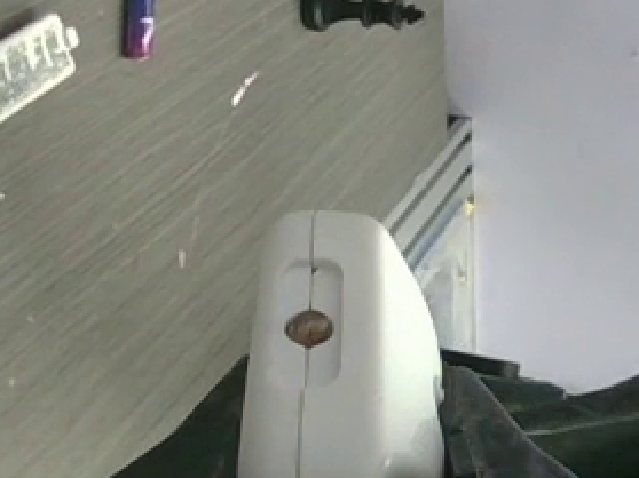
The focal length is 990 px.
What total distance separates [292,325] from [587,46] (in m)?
0.66

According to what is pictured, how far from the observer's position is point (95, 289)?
0.40m

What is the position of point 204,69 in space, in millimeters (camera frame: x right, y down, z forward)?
(-51, -76, 448)

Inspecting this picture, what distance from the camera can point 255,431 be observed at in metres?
0.10

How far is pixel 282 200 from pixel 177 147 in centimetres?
11.1

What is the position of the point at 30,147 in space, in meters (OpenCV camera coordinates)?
(-0.102, -0.032, 0.355)

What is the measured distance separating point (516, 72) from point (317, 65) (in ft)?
0.83

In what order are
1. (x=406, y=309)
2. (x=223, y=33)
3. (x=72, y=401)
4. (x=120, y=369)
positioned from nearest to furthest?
1. (x=406, y=309)
2. (x=72, y=401)
3. (x=120, y=369)
4. (x=223, y=33)

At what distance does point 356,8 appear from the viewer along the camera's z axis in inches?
20.37

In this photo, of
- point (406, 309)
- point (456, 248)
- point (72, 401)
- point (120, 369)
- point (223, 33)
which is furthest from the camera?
point (456, 248)

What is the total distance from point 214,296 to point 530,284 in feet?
1.40

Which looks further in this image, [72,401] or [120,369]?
[120,369]

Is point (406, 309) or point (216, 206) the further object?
point (216, 206)

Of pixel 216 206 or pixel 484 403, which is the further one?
pixel 216 206

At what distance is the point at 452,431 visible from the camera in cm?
10.8

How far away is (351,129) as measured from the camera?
0.60 meters

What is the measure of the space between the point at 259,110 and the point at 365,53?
13.1cm

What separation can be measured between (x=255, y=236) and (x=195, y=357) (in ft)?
0.24

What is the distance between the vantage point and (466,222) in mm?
828

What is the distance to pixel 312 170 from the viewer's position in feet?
1.85

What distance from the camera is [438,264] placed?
780mm

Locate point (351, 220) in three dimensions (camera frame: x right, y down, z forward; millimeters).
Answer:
(4, -2, 119)

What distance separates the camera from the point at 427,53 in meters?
0.71
